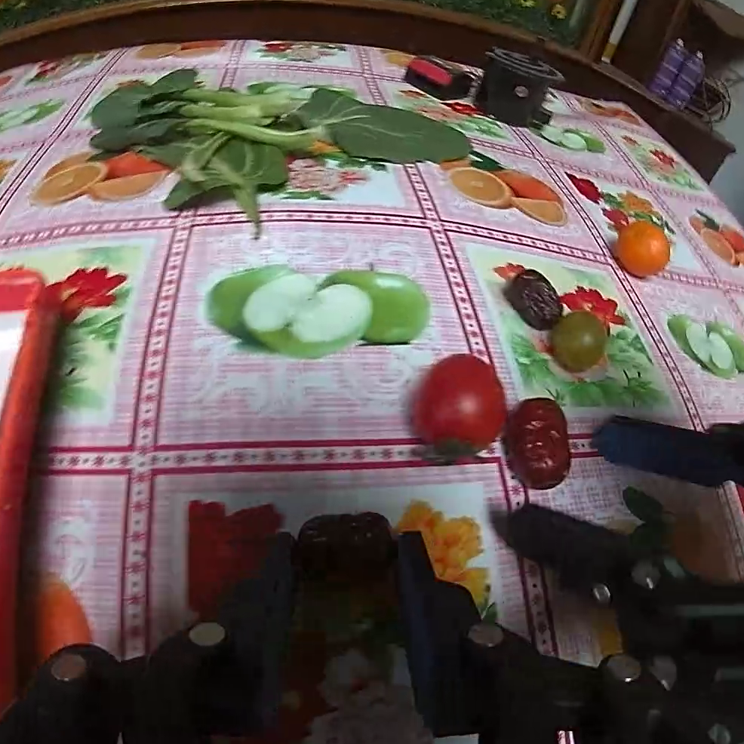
Prompt: Sweeping across the picture rightward, which of the tomato at (461,398) or the orange at (641,247) gets touched last?
Response: the orange

Prompt: Suppose both were swapped for identical balls at the same spots. Which ball would appear larger, the tomato at (461,398) or the orange at (641,247)?
Response: the tomato

Prompt: Cutting a taut straight cable from the camera to each object, which object, the orange at (641,247) or the tomato at (461,398), gets the longer cable?
Response: the orange

Prompt: If the image were flipped so that up becomes down, which side of the tomato at (461,398) would the orange at (641,247) be on, left or right?
Response: right

